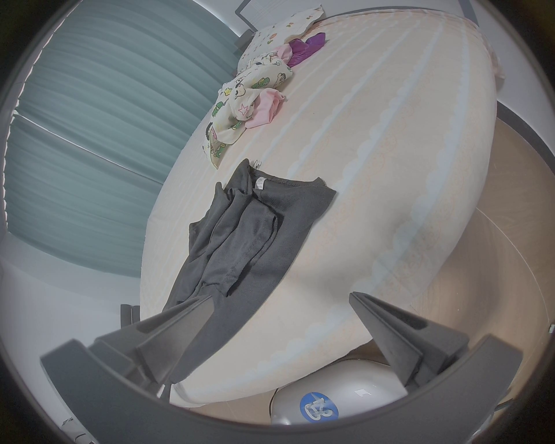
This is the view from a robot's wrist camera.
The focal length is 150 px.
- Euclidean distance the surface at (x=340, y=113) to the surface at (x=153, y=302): 77cm
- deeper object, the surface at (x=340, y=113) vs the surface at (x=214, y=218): the surface at (x=214, y=218)
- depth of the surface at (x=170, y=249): 42cm
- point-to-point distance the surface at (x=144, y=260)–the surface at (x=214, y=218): 95cm
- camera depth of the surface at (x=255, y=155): 26cm
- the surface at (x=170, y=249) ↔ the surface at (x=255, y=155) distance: 40cm
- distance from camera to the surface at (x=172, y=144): 121cm
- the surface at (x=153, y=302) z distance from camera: 43cm
